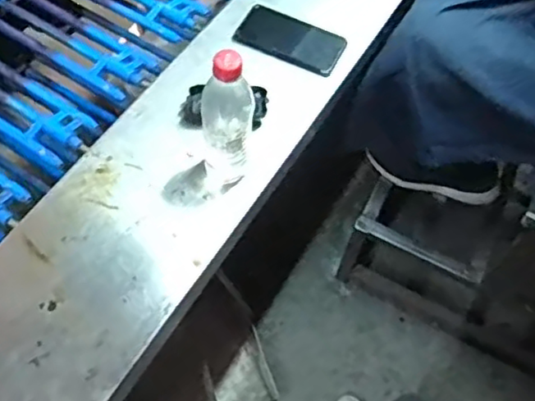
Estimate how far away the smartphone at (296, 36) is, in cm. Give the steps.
Edge pixels: (242, 21), (339, 59)
Physical span across the line of sight ≈ 16.1 cm
Apparent span = sqrt((339 - 242)^2 + (59 - 21)^2) = 104 px
Focal length ≈ 650 px
Distance from the camera = focal length * physical span / apparent span = 650 * 16.1 / 104 = 100.6 cm
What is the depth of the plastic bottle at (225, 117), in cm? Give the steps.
Edge pixels: (227, 48), (227, 186)
Physical span across the line of sight ≈ 16.7 cm
Apparent span = 186 - 48 = 138 px
Distance from the camera = focal length * physical span / apparent span = 650 * 16.7 / 138 = 78.7 cm
